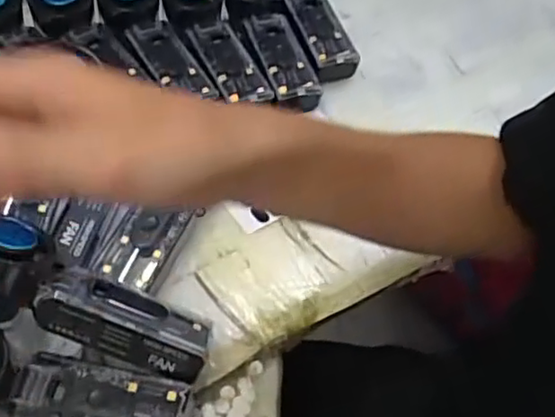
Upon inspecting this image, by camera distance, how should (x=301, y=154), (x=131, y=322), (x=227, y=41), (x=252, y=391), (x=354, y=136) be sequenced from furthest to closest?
(x=227, y=41)
(x=252, y=391)
(x=131, y=322)
(x=354, y=136)
(x=301, y=154)

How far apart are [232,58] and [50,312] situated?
0.283 metres

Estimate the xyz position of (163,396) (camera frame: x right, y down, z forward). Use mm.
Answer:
(-68, 112, 379)

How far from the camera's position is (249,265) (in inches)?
18.55

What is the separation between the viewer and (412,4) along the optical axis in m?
0.683

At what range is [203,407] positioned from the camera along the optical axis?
16.27 inches

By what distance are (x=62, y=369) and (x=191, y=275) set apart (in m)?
0.112

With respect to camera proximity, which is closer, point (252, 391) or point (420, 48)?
point (252, 391)

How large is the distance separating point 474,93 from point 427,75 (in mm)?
48

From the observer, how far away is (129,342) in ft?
1.248

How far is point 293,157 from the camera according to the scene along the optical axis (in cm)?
28.6

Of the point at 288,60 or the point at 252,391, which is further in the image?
the point at 288,60

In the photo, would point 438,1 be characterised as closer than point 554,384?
No

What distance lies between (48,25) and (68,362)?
0.318 metres

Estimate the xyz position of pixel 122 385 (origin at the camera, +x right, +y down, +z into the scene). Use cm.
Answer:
(-9.3, 10.6, 38.1)

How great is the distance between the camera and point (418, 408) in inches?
24.01

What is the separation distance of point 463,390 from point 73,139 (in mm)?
501

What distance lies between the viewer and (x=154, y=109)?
25.0 centimetres

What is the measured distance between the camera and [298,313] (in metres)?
0.451

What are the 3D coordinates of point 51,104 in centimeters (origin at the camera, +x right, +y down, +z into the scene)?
(-8.1, -3.7, 23.0)

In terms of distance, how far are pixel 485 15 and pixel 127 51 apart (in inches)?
14.35

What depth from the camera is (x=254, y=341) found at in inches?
17.20

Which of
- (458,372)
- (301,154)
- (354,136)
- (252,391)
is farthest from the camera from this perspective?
(458,372)
